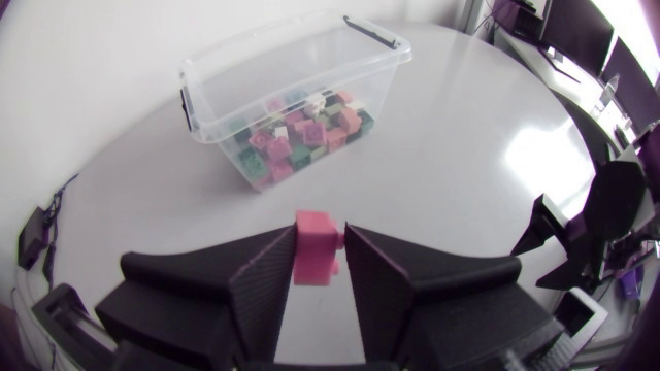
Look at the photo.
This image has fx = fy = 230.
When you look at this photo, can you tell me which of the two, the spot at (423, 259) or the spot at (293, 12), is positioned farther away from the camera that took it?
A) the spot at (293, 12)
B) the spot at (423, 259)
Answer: A) the spot at (293, 12)
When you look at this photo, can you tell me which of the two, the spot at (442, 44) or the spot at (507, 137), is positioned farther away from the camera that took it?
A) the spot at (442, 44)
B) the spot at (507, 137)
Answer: A) the spot at (442, 44)
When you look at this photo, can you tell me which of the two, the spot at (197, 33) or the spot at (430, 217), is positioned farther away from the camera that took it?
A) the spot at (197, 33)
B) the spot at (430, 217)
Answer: A) the spot at (197, 33)
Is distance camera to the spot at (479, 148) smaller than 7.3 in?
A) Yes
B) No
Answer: B) No
